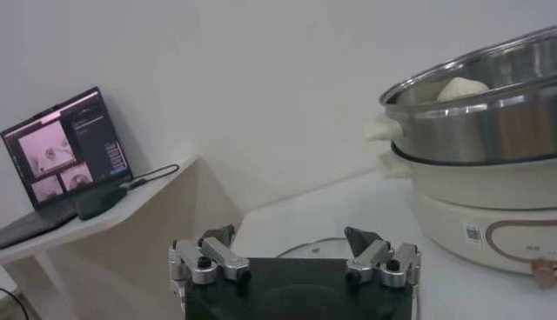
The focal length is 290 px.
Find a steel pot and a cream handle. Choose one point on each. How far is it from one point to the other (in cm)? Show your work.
Steel pot: pixel (492, 127), depth ≈ 26.1 cm
Cream handle: pixel (384, 129), depth ≈ 36.8 cm
Gap across the image ≈ 6.2 cm
Depth gap = 36.8 - 26.1 = 10.7 cm
Total distance = √(gap across the image² + depth gap²) = √(6.2² + 10.7²) = 12.4 cm
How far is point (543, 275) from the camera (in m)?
0.288
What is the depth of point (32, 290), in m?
0.969
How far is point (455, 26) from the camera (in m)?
0.602
